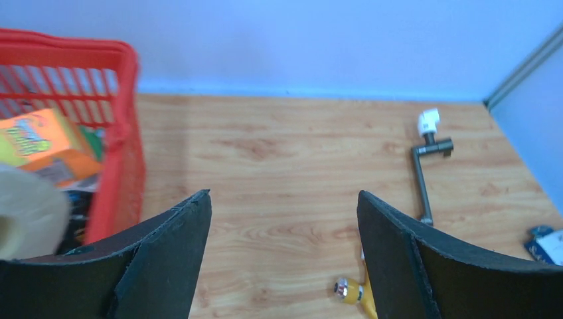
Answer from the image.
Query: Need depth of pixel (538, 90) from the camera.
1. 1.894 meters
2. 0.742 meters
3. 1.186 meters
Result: 2
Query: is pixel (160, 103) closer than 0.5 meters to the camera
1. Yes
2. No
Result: 2
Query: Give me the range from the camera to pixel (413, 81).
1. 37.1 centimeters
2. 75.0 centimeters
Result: 2
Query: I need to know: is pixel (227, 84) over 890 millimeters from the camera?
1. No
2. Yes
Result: 1
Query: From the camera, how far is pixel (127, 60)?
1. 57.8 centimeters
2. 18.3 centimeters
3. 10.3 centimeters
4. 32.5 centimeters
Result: 4
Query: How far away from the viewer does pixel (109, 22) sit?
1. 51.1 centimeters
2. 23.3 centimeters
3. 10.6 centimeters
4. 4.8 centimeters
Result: 1
